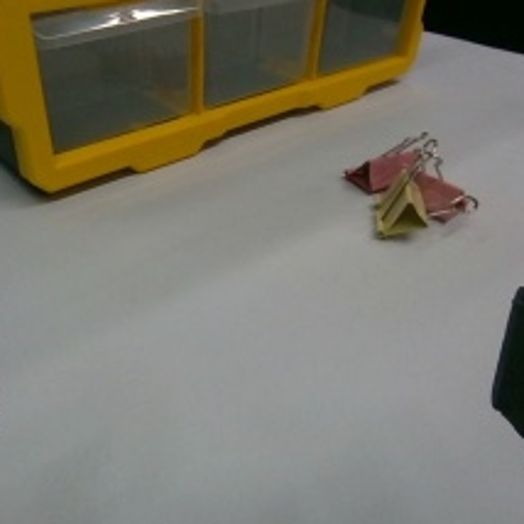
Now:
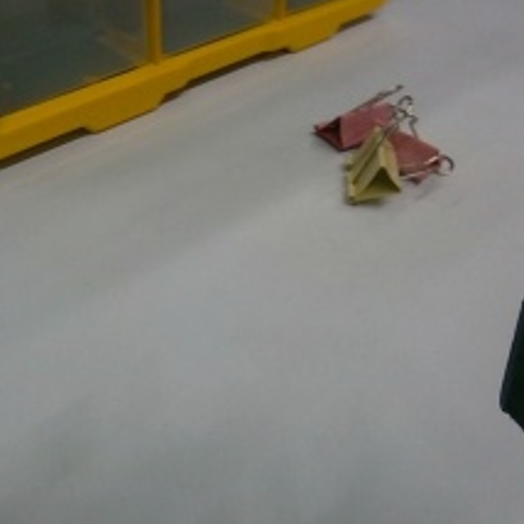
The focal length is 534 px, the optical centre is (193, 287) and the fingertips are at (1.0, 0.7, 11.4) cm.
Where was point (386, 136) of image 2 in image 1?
[412, 176]
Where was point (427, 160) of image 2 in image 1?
[453, 199]
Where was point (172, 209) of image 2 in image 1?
[210, 239]
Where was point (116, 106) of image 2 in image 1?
[160, 149]
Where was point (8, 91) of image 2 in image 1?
[66, 133]
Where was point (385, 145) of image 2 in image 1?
[412, 185]
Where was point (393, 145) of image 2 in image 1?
[419, 186]
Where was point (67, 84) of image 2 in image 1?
[117, 128]
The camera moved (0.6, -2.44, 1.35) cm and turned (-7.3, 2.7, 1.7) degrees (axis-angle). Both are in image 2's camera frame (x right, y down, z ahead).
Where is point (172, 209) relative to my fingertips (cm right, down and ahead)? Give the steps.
Same point in image 1: (210, 239)
Lens distortion: small
Corrected for the turn = (210, 239) rotated by (7.3, -2.7, -1.7) degrees = (182, 169)
Parallax in y = 169 - 209 = -40 px
Pixels from centre = 169 - 287 = -118 px
Depth = (focal length * move down - pixels from centre * move ahead) / parallax = (534 * (-2.44) - (-118) * 1.35) / (-40) = (-1302.96 - (-159.3)) / (-40) = -1143.66 / (-40) = 28.6 cm
Right of the camera = (x - centre x) * depth / focal length = (172 - 193) * 28.6 / 534 = -1.1 cm
Down from the camera = (y - centre y) * depth / focal length = (209 - 287) * 28.6 / 534 = -4.2 cm
Offset = (right, down, depth) - fingertips = (-1.1, -4.2, 28.6) - (1.0, 0.7, 11.4) = (-2.1, -4.9, 17.2) cm
If I closed now, would that point be between the fingertips? no
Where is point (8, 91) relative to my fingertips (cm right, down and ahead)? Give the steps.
Same point in image 1: (66, 133)
Lens distortion: small
Corrected for the turn = (66, 133) rotated by (7.3, -2.7, -1.7) degrees = (27, 58)
Parallax in y = 58 - 91 = -33 px
Pixels from centre = 58 - 287 = -229 px
Depth = (focal length * move down - pixels from centre * move ahead) / parallax = (534 * (-2.44) - (-229) * 1.35) / (-33) = (-1302.96 - (-309.15)) / (-33) = -993.81 / (-33) = 30.1 cm
Right of the camera = (x - centre x) * depth / focal length = (8 - 193) * 30.1 / 534 = -10.4 cm
Down from the camera = (y - centre y) * depth / focal length = (91 - 287) * 30.1 / 534 = -11.0 cm
Offset = (right, down, depth) - fingertips = (-10.4, -11.0, 30.1) - (1.0, 0.7, 11.4) = (-11.4, -11.7, 18.7) cm
If I closed now, would that point be between the fingertips? no
